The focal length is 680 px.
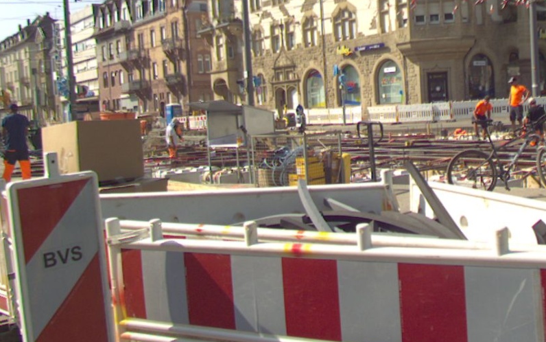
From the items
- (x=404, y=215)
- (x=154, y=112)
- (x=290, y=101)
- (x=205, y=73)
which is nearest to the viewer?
(x=404, y=215)

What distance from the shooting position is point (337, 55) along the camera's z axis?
4638 centimetres

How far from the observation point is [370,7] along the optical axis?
142 feet

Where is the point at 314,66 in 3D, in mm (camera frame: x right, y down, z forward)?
(3107, -7356, 49342)

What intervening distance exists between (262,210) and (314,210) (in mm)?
725

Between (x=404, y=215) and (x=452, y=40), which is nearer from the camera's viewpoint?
(x=404, y=215)

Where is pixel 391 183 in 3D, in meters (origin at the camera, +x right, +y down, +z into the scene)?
(1.92, 0.18, 10.89)

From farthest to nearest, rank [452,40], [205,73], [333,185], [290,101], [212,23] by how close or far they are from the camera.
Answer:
[205,73], [212,23], [290,101], [452,40], [333,185]

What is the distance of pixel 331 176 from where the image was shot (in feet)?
34.7

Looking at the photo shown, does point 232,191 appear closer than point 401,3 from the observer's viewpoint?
Yes

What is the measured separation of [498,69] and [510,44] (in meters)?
1.67

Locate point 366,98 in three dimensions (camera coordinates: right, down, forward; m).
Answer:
(6.24, -4.67, 44.54)

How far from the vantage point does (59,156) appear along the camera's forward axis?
5038 mm

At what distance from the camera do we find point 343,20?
4633cm

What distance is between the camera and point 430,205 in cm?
833

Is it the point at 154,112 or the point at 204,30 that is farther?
the point at 154,112

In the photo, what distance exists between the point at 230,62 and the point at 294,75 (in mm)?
9371

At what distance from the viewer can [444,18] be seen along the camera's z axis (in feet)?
127

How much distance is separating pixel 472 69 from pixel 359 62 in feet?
24.6

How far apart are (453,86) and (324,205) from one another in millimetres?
32710

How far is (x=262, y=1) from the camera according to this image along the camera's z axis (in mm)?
54809

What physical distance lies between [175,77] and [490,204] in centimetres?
6519

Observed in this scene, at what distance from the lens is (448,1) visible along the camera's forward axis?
38.5 m
